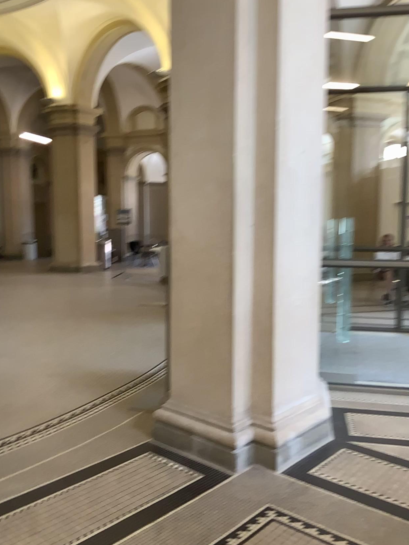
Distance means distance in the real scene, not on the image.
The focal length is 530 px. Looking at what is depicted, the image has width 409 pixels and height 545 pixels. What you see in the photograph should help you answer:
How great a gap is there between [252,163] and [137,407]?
2.16 metres

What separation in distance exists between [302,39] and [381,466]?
2640 mm

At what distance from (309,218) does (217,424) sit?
4.65ft

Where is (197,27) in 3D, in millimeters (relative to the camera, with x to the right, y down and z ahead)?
(-41, -1498, 3234)

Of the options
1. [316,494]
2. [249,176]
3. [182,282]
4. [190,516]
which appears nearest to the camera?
[190,516]

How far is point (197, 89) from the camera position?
3.26m

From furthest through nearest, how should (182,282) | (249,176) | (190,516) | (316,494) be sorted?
(182,282) → (249,176) → (316,494) → (190,516)

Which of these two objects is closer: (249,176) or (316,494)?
(316,494)

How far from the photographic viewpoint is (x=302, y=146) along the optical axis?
3.26 meters

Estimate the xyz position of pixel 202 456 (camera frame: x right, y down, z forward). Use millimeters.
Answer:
(-11, 1142, 3288)

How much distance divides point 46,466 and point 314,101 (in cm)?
278

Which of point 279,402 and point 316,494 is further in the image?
point 279,402

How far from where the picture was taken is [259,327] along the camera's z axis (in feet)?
11.0

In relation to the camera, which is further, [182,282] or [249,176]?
[182,282]

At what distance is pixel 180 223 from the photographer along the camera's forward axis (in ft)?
11.3

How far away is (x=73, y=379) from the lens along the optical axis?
4.80 metres

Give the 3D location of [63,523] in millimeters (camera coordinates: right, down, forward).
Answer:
(-688, 1228, 2589)

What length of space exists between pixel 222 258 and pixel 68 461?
1.58 metres

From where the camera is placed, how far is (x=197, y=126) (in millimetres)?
3285

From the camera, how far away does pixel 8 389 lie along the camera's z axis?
4527 millimetres

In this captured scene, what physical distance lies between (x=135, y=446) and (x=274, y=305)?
1310 mm

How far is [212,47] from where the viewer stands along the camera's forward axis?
3.17 meters

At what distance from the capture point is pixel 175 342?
11.6 feet
